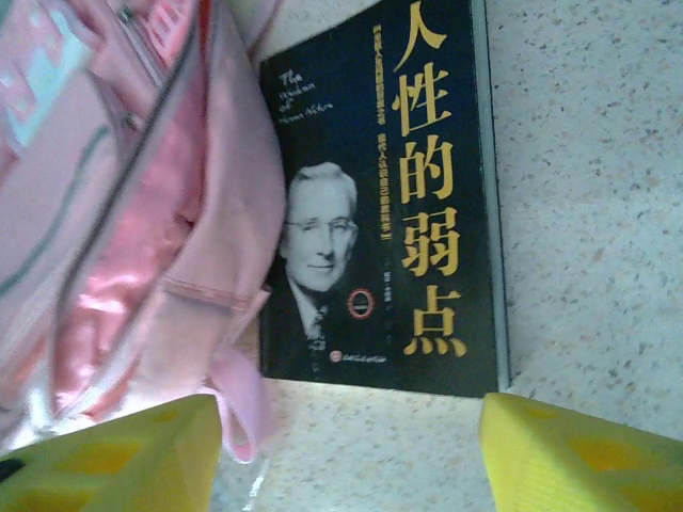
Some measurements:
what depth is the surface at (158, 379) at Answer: 0.22 m
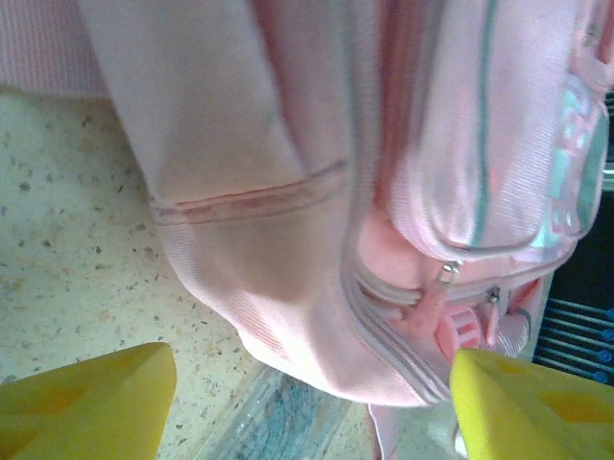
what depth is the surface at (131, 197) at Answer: 0.13 m
